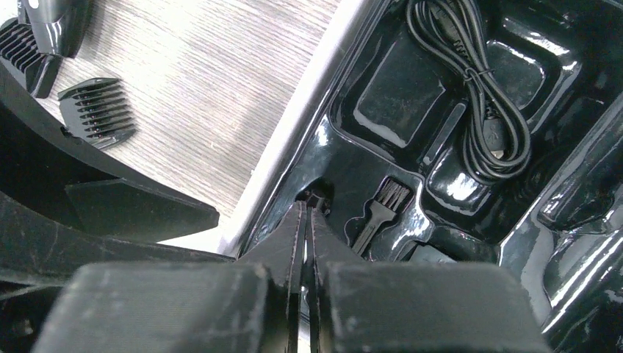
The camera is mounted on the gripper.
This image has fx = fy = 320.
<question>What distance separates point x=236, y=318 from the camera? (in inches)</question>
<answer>1.2 inches</answer>
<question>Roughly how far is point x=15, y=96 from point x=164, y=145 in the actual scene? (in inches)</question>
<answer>5.0 inches</answer>
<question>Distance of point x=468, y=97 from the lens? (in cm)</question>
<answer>15.6 centimetres</answer>
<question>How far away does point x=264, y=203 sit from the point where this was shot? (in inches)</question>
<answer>6.3 inches</answer>
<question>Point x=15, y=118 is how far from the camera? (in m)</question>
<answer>0.101 metres</answer>
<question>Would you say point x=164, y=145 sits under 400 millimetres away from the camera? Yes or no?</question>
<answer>yes</answer>
